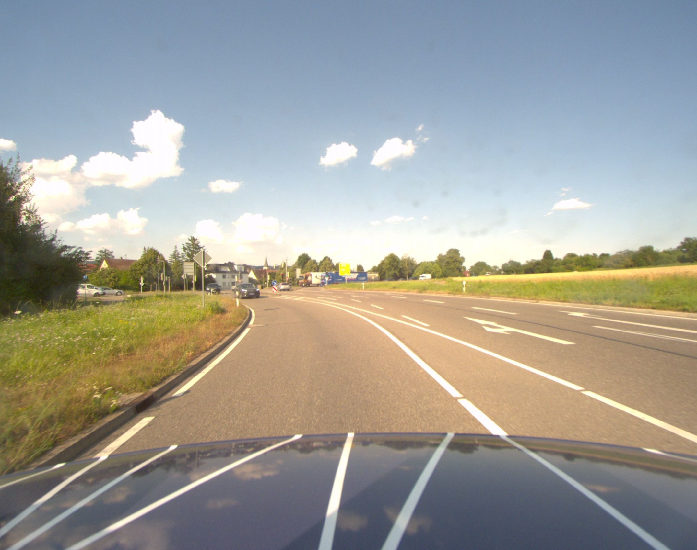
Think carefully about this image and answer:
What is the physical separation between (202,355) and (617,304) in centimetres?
1400

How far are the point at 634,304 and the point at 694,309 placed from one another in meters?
1.80

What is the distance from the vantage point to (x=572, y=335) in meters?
7.34

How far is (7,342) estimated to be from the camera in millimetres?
6204

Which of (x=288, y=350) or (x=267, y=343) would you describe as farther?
(x=267, y=343)

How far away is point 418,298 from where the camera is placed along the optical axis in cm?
2249

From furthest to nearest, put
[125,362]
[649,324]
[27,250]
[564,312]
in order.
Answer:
1. [27,250]
2. [564,312]
3. [649,324]
4. [125,362]

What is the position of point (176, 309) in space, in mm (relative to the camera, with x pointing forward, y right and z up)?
(12983, -7564, -1536)

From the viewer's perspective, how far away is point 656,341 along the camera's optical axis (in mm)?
6382

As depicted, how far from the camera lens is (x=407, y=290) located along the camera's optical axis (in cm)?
3057

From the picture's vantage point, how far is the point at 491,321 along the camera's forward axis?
10.2 m

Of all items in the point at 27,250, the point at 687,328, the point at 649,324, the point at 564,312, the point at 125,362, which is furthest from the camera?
the point at 27,250

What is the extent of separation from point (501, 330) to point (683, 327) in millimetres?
4509

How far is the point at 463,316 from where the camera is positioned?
460 inches

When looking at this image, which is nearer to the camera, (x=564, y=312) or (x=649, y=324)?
(x=649, y=324)

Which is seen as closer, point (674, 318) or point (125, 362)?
point (125, 362)

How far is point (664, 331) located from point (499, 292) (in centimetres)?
1180

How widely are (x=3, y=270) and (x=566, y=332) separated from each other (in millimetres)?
25120

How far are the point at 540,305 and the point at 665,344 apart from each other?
8424 mm

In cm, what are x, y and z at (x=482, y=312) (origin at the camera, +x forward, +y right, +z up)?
(1268, 583, -165)

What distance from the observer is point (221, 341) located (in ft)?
26.7

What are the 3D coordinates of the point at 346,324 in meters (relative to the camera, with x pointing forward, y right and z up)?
(11.05, -0.09, -1.88)

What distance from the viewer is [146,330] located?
7950 mm
